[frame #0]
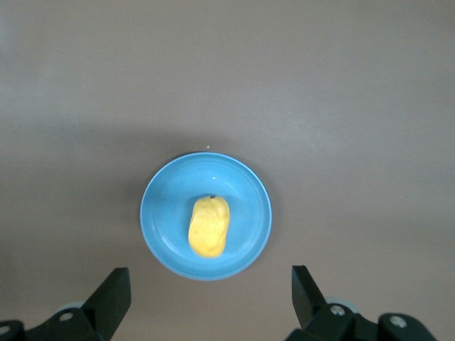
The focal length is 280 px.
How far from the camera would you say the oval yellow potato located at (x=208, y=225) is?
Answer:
Roughly 376 millimetres.
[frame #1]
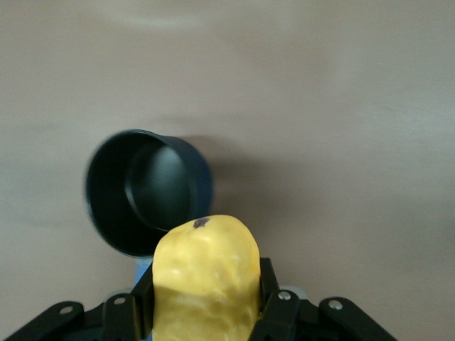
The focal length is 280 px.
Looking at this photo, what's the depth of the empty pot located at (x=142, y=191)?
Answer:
Roughly 452 millimetres.
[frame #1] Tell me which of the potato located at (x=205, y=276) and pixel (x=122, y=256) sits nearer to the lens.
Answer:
The potato located at (x=205, y=276).
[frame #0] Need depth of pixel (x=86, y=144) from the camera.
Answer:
Roughly 419 millimetres.
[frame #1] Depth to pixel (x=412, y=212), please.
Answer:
Roughly 331 millimetres.
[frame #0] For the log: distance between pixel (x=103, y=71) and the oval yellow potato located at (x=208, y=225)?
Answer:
Roughly 275 millimetres.
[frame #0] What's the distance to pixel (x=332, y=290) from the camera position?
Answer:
Roughly 437 millimetres.
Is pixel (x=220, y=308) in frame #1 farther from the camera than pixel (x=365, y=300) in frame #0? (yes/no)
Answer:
No.
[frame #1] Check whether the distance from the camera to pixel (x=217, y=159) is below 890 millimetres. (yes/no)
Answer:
Yes.
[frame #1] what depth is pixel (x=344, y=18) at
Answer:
Roughly 339 millimetres.
